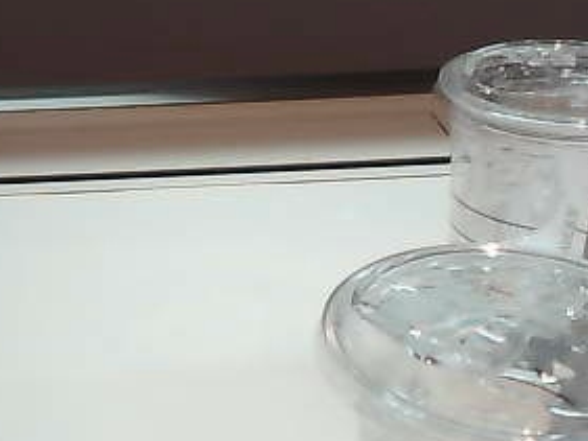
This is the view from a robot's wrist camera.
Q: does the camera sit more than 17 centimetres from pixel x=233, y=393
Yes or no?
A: Yes
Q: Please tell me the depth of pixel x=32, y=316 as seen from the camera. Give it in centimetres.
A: 46.5 centimetres
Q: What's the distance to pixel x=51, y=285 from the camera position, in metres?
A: 0.494 metres
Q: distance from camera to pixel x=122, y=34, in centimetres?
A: 71.2 centimetres
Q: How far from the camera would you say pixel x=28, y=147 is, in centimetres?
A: 67.5 centimetres
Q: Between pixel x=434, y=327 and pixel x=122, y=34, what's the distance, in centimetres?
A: 51.9 centimetres
